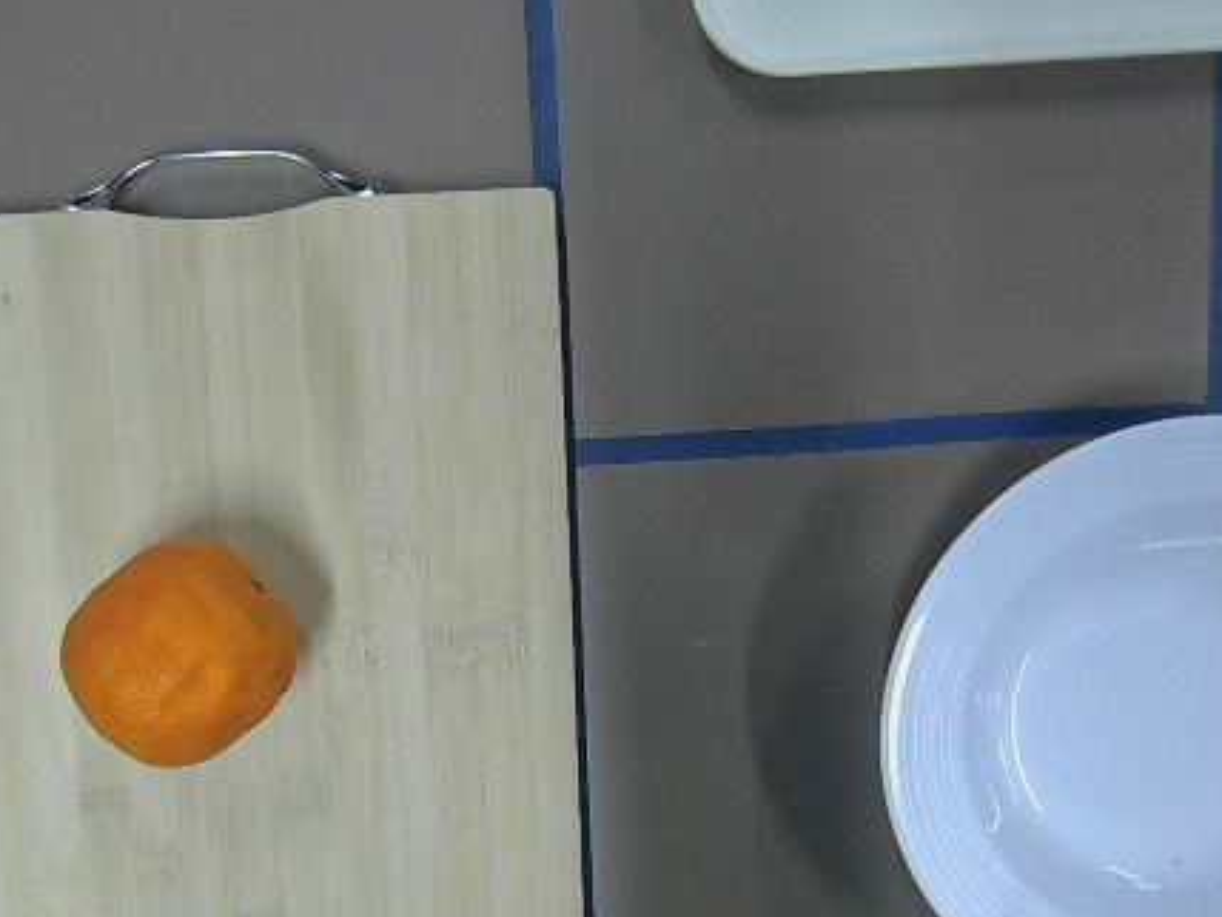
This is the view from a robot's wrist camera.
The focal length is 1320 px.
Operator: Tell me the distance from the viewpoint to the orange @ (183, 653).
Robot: 41.7 centimeters
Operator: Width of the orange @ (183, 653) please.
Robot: 7.1 centimeters
